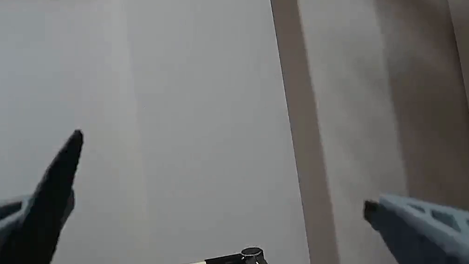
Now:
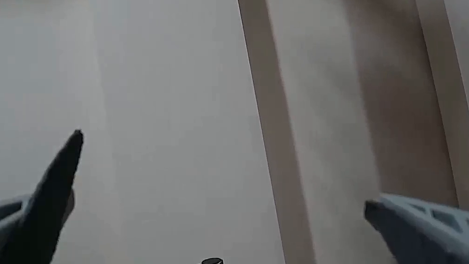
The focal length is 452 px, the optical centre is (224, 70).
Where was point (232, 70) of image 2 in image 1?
[262, 62]
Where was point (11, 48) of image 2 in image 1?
[41, 34]
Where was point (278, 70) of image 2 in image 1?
[307, 63]
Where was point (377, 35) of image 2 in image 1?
[407, 31]
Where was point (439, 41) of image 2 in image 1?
out of view
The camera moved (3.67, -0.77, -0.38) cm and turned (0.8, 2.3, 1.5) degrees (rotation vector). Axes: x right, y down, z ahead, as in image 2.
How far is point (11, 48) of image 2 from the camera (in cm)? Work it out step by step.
Match in image 1: (41, 34)
Lens distortion: too large to triangulate
Depth ≈ 160.4 cm
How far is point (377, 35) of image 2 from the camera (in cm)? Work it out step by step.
Match in image 1: (407, 31)
Lens distortion: small
Corrected for the turn = (407, 31) rotated by (-0.8, -2.3, -1.5) degrees = (385, 33)
Disparity in x = 385 - 377 = 8 px, too small to triangulate
Depth ≈ 182.4 cm
